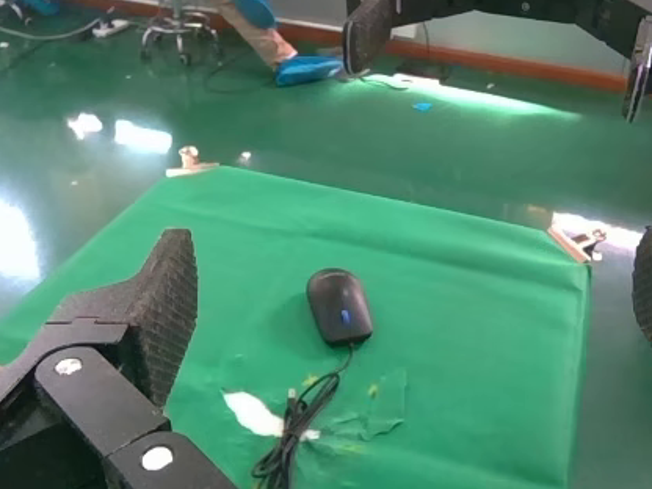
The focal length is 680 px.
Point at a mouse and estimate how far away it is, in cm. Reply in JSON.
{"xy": [340, 306], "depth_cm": 74.8}
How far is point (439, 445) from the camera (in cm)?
62.7
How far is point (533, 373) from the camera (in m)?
0.704
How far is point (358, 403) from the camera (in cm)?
66.5
